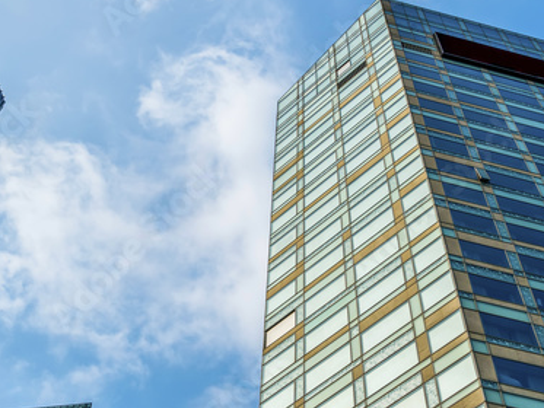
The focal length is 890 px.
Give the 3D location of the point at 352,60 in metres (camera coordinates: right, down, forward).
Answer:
(5.03, -8.95, 56.13)

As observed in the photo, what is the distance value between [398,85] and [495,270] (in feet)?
57.1

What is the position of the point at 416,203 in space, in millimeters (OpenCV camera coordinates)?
(5788, -16, 35684)

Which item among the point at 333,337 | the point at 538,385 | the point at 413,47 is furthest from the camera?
the point at 413,47

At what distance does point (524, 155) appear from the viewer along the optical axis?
4162 centimetres

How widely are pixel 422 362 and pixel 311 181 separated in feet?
62.5

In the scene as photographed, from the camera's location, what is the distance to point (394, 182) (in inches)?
1516

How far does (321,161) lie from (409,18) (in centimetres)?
1735

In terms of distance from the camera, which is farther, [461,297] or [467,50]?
[467,50]

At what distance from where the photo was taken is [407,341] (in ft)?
97.0

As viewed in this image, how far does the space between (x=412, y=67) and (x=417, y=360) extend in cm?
2458

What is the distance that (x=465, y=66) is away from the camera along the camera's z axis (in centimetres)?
5232

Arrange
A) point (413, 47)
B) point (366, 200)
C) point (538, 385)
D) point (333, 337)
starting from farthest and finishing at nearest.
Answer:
point (413, 47)
point (366, 200)
point (333, 337)
point (538, 385)

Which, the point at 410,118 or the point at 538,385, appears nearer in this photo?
the point at 538,385

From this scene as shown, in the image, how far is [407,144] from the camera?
4012 centimetres

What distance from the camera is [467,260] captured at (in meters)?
31.4

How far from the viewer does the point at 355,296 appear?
34.1 metres

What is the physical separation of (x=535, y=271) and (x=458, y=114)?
13.7 metres

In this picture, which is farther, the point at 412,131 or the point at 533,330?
the point at 412,131

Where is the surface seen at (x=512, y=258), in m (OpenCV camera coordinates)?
(8.80, 2.01, 32.50)

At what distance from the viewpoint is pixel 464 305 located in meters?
28.9

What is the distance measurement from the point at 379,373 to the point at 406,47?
91.9 feet

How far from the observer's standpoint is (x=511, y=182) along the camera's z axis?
38.5 metres
